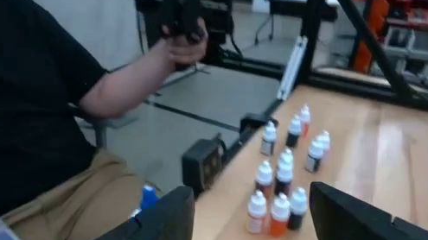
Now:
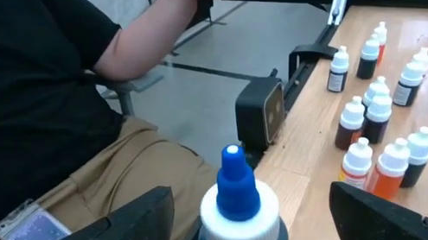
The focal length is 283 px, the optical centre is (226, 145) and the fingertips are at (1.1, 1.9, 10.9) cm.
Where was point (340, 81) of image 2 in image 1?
[268, 147]
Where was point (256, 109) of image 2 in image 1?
[196, 162]
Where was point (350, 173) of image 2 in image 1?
[252, 215]
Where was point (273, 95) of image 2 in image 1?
[211, 153]
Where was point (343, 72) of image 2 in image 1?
[271, 141]
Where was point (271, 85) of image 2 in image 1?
[211, 147]
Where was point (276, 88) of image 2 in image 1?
[214, 149]
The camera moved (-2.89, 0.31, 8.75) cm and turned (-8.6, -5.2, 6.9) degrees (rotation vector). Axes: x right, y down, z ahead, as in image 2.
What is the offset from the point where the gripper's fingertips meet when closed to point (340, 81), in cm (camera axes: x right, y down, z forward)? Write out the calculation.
Same point in image 1: (268, 147)
Lens distortion: small
Corrected for the turn = (268, 147) rotated by (8.6, 5.2, -6.9) degrees = (293, 97)
Shift in x = 293 − 340 = -47 px
Pixels from centre = 293 − 226 = 67 px
Depth = (focal length × move right − pixels from centre × move ahead) ÷ shift = (283 × (-2.89) − 67 × 8.75) ÷ (-47) = (-817.87 − 586.25) ÷ (-47) = -1404.12 ÷ (-47) = 29.9 cm
Right of the camera = (x − centre x) × depth ÷ focal length = (340 − 226) × 29.9 ÷ 283 = 12.0 cm
Down from the camera = (y − centre y) × depth ÷ focal length = (81 − 145) × 29.9 ÷ 283 = -6.8 cm
From the fingertips = (right, down, depth) − fingertips = (12.0, -6.8, 29.9) − (1.1, 1.9, 10.9) = (10.9, -8.7, 19.0) cm
Would the fingertips close on that exact spot? no
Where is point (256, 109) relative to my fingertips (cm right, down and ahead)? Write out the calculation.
Same point in image 1: (196, 162)
Lens distortion: small
Corrected for the turn = (196, 162) rotated by (8.6, 5.2, -6.9) degrees = (221, 121)
Shift in x = 221 − 256 = -35 px
Pixels from centre = 221 − 226 = -5 px
Depth = (focal length × move right − pixels from centre × move ahead) ÷ shift = (283 × (-2.89) − (-5) × 8.75) ÷ (-35) = (-817.87 − (-43.75)) ÷ (-35) = -774.12 ÷ (-35) = 22.1 cm
Right of the camera = (x − centre x) × depth ÷ focal length = (256 − 226) × 22.1 ÷ 283 = 2.3 cm
Down from the camera = (y − centre y) × depth ÷ focal length = (109 − 145) × 22.1 ÷ 283 = -2.8 cm
From the fingertips = (right, down, depth) − fingertips = (2.3, -2.8, 22.1) − (1.1, 1.9, 10.9) = (1.2, -4.7, 11.2) cm
Would the fingertips close on that exact spot? no
